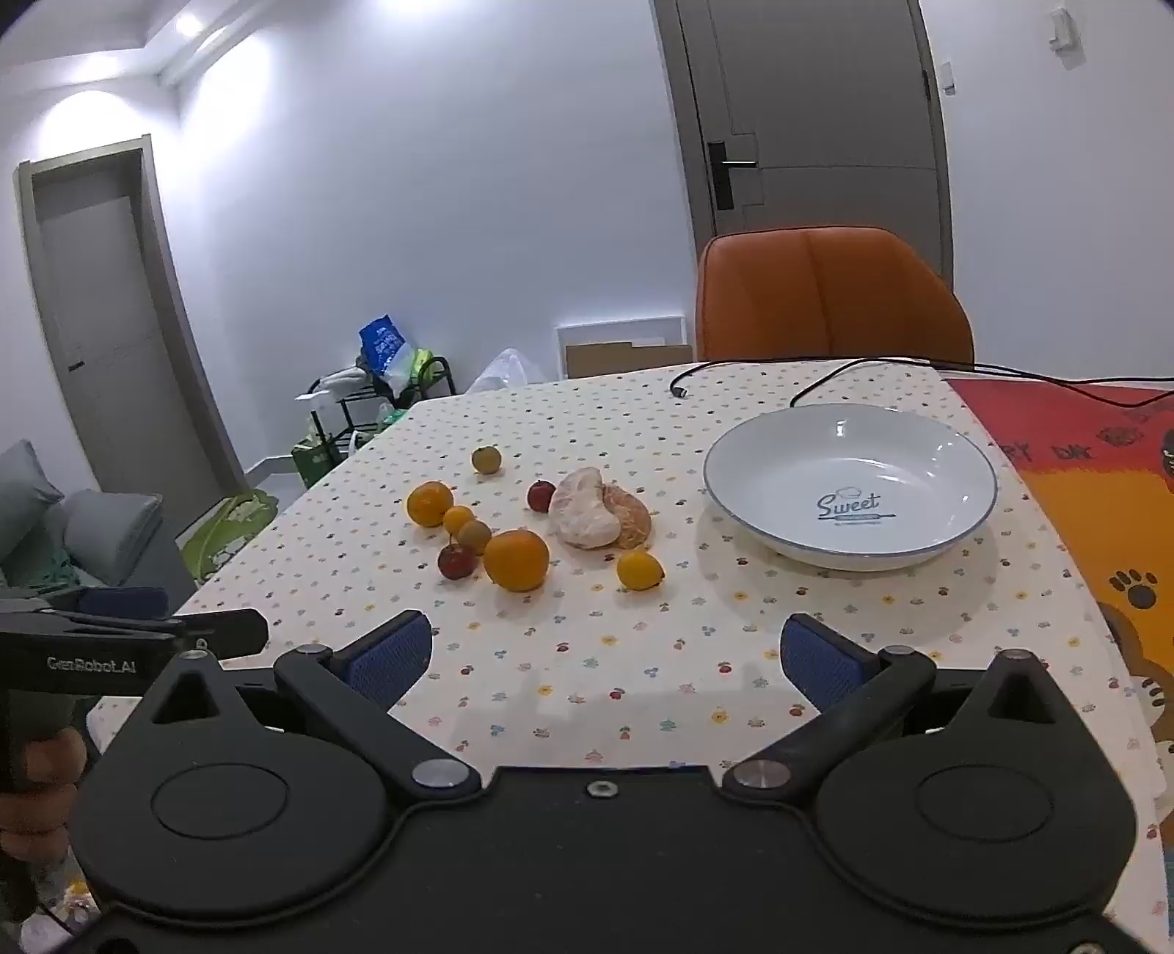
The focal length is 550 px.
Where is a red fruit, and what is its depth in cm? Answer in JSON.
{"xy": [540, 494], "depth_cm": 43.3}
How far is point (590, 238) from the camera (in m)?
1.75
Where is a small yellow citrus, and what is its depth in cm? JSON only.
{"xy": [637, 568], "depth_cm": 32.6}
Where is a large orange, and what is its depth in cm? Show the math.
Position in the image: (515, 558)
Opposite edges: (484, 566), (548, 556)
Size in pixels = √((548 - 484)² + (566 - 556)²) = 65 px
Actual size ≈ 4.3 cm
Distance = focal length × actual size / size in pixels = 550 × 4.3 / 65 = 36.4 cm
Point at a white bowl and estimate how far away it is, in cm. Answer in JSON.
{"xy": [862, 488], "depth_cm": 37.7}
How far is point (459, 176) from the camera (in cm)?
171.9
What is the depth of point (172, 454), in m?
2.17
